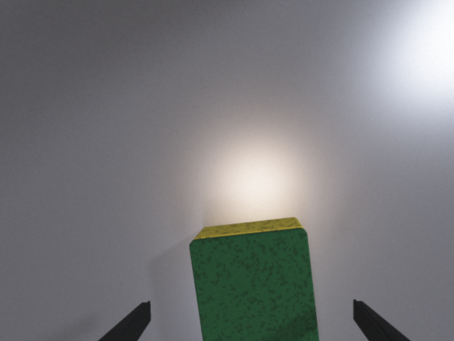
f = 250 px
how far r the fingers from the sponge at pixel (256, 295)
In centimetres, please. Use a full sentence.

The distance from the fingertips to the sponge at pixel (256, 295) is 1.6 cm.

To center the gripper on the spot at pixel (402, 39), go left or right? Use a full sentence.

Horizontally, the spot at pixel (402, 39) is offset from the gripper to the right.

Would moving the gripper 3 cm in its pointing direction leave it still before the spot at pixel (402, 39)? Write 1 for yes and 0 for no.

1

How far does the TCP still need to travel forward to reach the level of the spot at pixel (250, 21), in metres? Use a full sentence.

The axial distance from the jaws to the spot at pixel (250, 21) is 0.047 m.

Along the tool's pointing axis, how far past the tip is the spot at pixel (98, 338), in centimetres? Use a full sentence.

To be level with the spot at pixel (98, 338), the gripper must still advance 6.0 cm.

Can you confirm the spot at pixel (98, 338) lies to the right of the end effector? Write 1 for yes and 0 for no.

0

